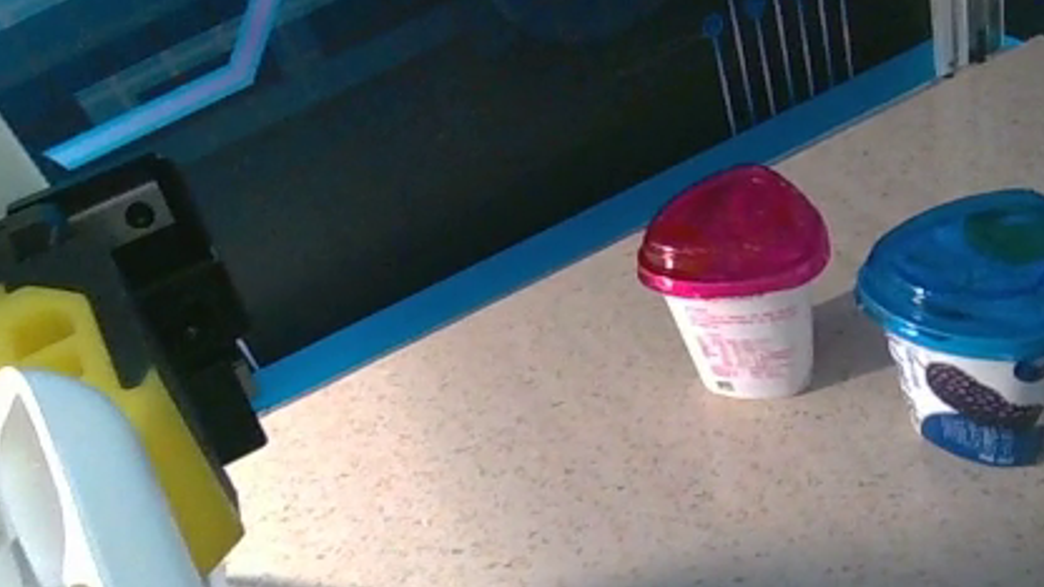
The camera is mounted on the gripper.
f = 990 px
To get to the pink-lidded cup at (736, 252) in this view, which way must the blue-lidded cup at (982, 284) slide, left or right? left
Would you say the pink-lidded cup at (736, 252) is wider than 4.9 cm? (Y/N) Y
